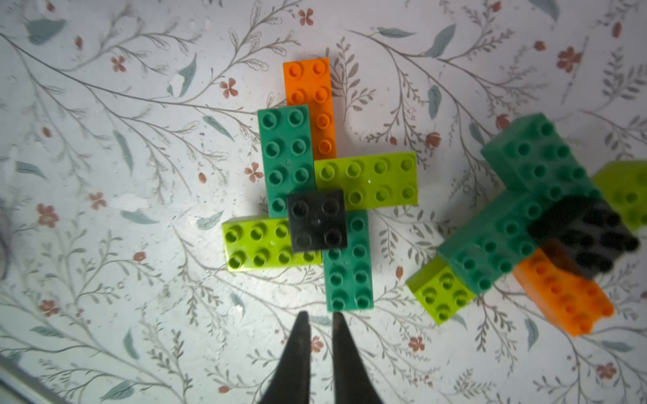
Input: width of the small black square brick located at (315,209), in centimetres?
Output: 3.1 centimetres
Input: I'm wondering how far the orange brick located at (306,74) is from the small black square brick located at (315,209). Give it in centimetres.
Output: 9.0 centimetres
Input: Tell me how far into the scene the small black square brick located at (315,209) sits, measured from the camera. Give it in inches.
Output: 4.9 inches
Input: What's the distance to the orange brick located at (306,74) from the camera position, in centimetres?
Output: 15.5 centimetres
